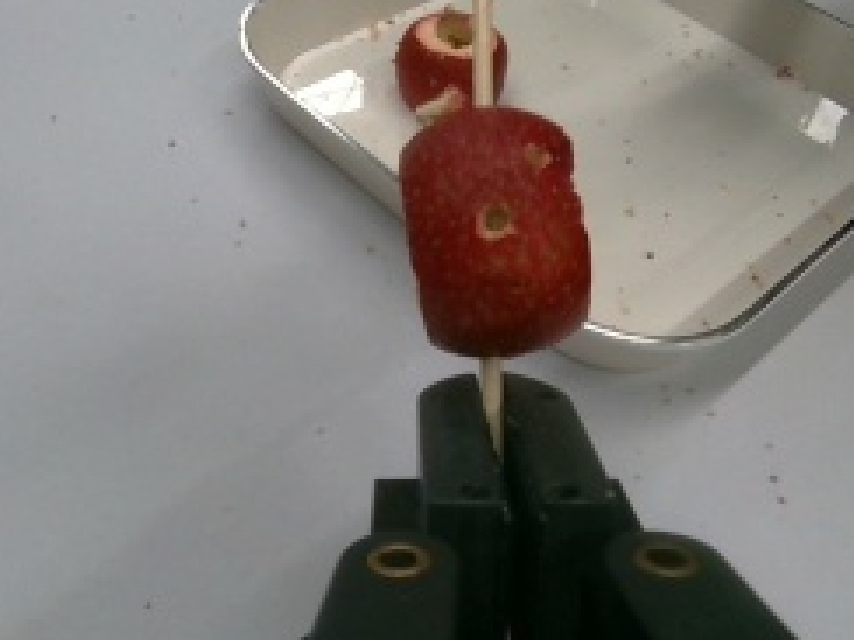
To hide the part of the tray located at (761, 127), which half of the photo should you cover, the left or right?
right
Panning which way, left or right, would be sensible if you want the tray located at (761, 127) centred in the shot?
right
